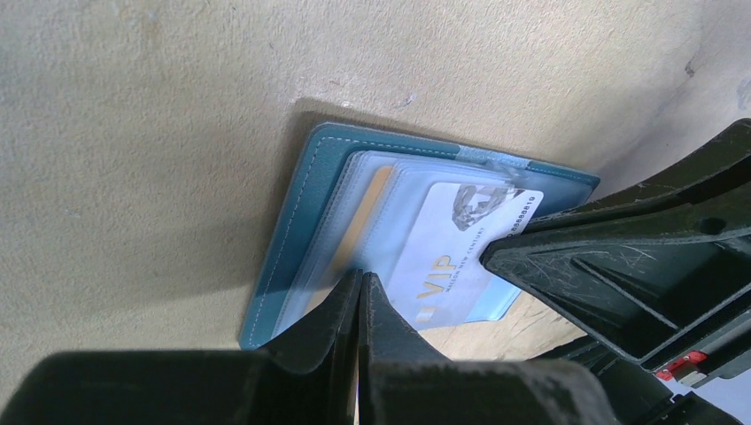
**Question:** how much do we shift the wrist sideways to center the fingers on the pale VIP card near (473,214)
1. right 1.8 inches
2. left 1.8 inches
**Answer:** 1.

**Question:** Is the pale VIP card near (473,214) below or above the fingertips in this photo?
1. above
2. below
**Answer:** 1.

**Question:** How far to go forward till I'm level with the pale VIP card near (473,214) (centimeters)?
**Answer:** 2.1 centimeters.

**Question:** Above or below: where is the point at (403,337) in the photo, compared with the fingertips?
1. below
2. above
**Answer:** 1.

